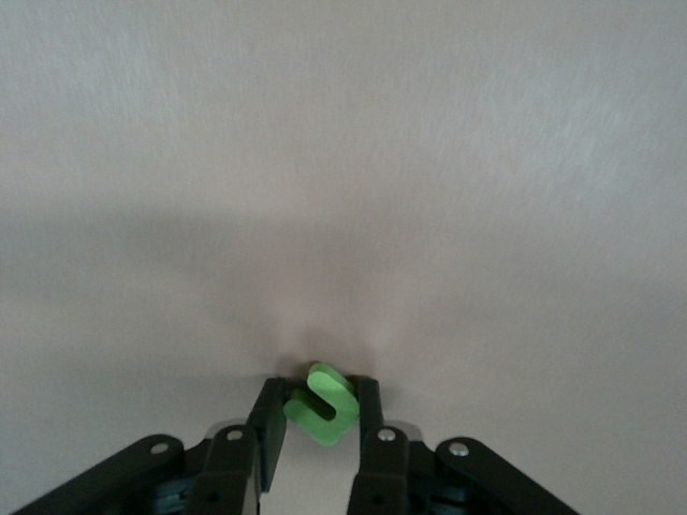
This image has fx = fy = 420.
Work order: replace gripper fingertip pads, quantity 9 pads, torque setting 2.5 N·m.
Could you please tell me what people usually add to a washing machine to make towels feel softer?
Fabric softener
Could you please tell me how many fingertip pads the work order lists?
The work order lists 9 pads.
For this image, is point [205, 346] less than 8.5cm away from the camera? Write 1 for yes and 0 for no.
0
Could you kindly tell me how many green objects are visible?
There is one green object.
Please give distance of the small green letter at [346, 408] from point [638, 70]. Give it in centimeters. Tell me briefly.
About 15cm apart.
Depth estimate for point [639, 264], please. Give it in centimeters. Tell me briefly.
About 15cm.
What distance separates the small green letter at [346, 408] from the camera in centimeters? Tell me briefly.
Maybe 15cm.
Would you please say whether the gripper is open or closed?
Partly closed, around an object
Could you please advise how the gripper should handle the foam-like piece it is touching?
Hold it with a light, steady pressure so that it isn't squashed or bent out of shape.
